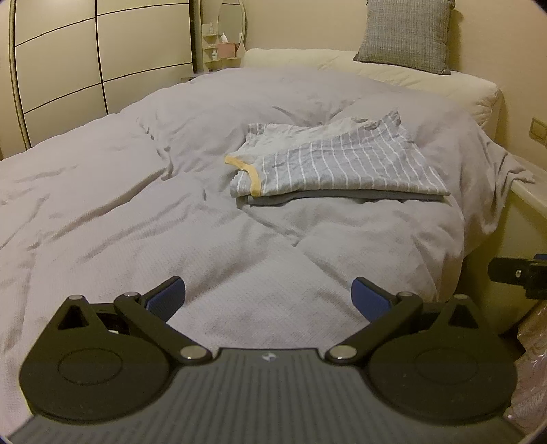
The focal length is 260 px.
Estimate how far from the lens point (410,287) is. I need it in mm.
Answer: 223 mm
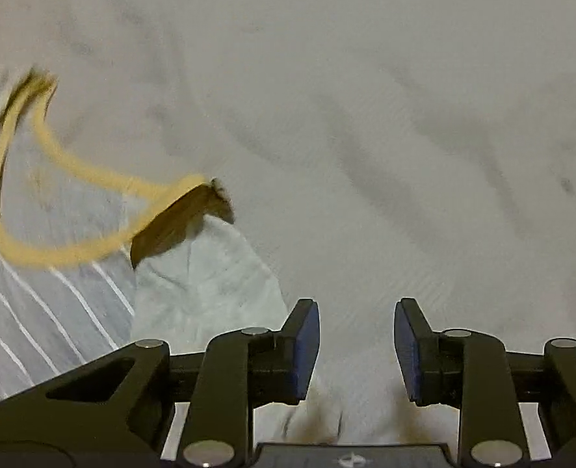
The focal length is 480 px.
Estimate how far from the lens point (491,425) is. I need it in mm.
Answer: 62 mm
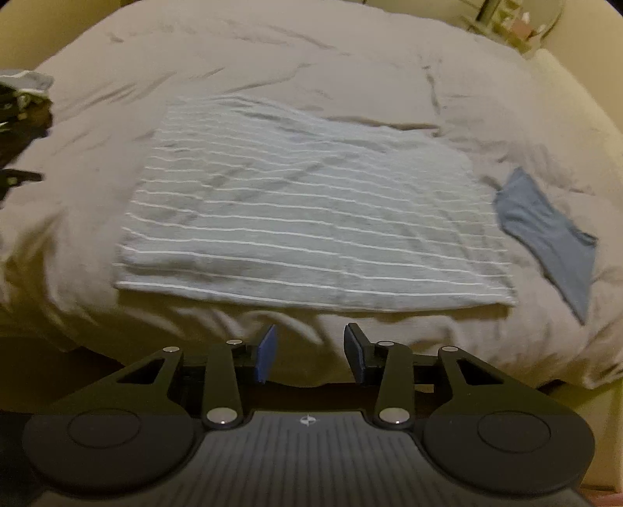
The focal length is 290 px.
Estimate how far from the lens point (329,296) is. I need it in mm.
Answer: 302 mm
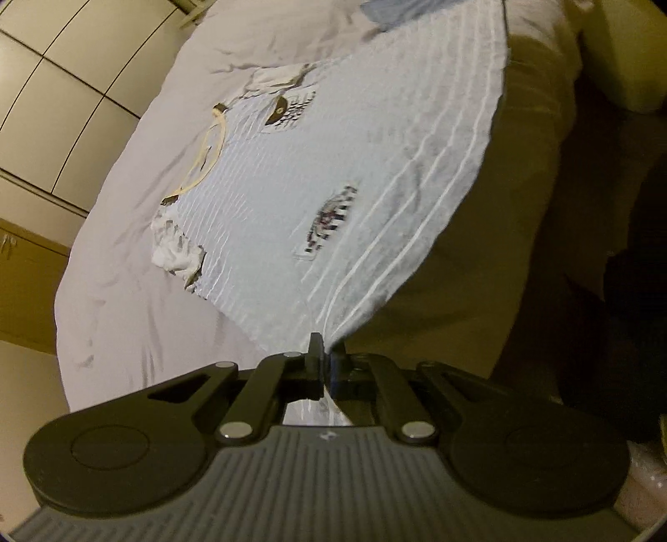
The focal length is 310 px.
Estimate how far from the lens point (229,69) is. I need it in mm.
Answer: 606 mm
